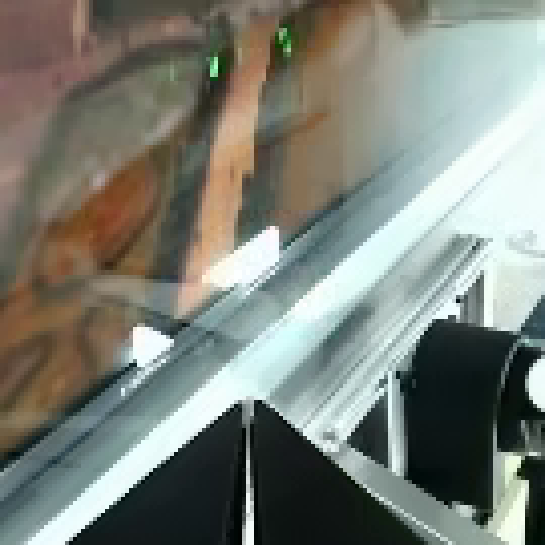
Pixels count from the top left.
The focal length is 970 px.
I'd like the distance from the camera to the surface at (x=62, y=288). In m, please. Number only.
0.426
How far off is the surface at (x=14, y=522) from whoever took this picture? In m, please. Number only.
0.121
Identify whichever of the surface at (x=341, y=220) and the surface at (x=2, y=18) lies farther from the camera.
surface at (x=341, y=220)
Is the surface at (x=526, y=341) more distant from the camera than 0.3 m?
Yes
The surface at (x=486, y=159) closer than the surface at (x=349, y=256)?
No
What is the direct line distance between the surface at (x=2, y=18) and the surface at (x=341, y=220)? In m, please. Number only.
0.339
I'd like to know the distance between the surface at (x=526, y=341) and the surface at (x=349, y=256). In m, please. Number only.
0.176
